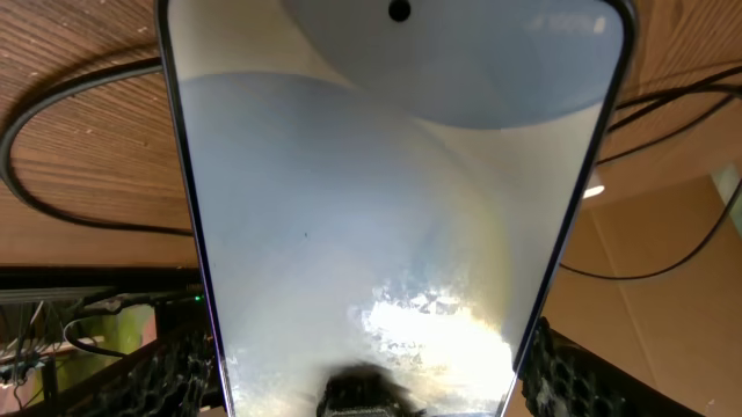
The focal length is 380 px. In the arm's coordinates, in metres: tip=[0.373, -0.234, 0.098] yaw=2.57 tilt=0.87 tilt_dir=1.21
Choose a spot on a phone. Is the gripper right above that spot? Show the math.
Phone: pixel (390, 122)
Going straight down, the gripper lands at: (367, 342)
Gap right in the picture ≈ 0.013 m
Gap up in the picture ≈ 0.043 m
Picture right, in the arm's axes = (cos(yaw), sin(yaw)) = (cos(2.57), sin(2.57)) = (-0.841, 0.541)
Picture up, in the arm's axes = (-sin(yaw), cos(yaw)) = (-0.541, -0.841)
Move = gap right * picture right + gap up * picture up = 0.013 * (-0.841, 0.541) + 0.043 * (-0.541, -0.841) = (-0.034, -0.029) m
New position = tip + move = (0.373, -0.234) + (-0.034, -0.029) = (0.339, -0.263) m
Distance to move = sqrt((-0.034)^2 + (-0.029)^2) = 0.045 m
Lined up (within 0.02 m)? 0.045 >= 0.02, so no
